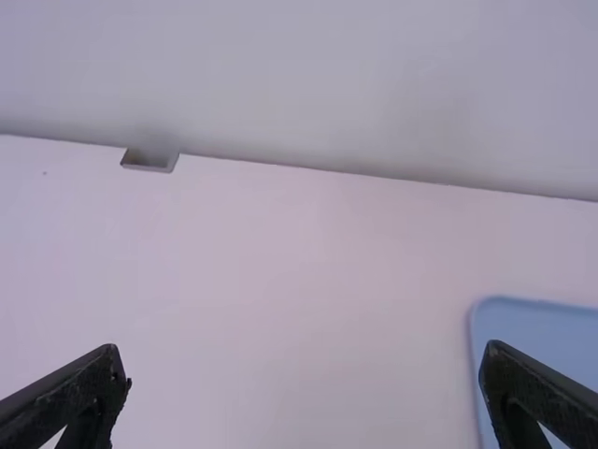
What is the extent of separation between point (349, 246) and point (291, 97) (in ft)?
0.555

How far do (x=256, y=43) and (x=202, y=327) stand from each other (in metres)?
0.269

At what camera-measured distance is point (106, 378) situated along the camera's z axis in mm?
87

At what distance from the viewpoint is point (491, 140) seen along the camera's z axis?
1.319 feet

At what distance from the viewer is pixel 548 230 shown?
0.404m

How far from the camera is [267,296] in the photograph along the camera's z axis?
351mm

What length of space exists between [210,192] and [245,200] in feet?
0.136

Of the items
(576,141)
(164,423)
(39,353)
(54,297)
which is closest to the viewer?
(164,423)

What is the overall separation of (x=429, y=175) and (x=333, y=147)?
4.96 inches

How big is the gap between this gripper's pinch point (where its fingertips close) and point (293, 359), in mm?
239

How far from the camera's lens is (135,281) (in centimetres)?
35.4

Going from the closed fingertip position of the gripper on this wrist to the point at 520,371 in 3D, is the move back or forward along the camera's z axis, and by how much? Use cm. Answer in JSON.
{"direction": "back", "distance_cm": 1.8}

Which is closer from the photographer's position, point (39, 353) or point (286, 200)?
point (39, 353)

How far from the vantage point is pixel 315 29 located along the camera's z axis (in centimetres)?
32.6

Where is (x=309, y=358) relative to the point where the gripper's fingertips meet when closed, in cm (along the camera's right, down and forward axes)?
(0.8, 7.9, 22.6)

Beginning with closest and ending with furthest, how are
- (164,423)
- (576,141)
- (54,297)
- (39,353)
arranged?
(164,423) → (39,353) → (54,297) → (576,141)

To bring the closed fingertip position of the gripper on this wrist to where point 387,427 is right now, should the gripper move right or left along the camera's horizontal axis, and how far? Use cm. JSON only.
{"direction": "right", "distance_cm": 7.0}

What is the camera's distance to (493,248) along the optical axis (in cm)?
38.9

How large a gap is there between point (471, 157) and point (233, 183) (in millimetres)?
278

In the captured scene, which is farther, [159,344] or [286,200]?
[286,200]

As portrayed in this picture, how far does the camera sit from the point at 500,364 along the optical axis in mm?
85

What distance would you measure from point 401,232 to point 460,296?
8.8 centimetres

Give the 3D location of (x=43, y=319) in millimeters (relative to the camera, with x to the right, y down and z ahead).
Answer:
(-234, 83, 331)

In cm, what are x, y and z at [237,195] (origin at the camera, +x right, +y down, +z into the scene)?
(-7.0, -3.7, 41.5)

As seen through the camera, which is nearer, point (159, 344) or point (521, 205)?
point (159, 344)

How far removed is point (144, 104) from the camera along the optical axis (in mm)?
421

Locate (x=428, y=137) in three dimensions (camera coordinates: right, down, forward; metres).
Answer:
(0.143, -0.102, 0.408)
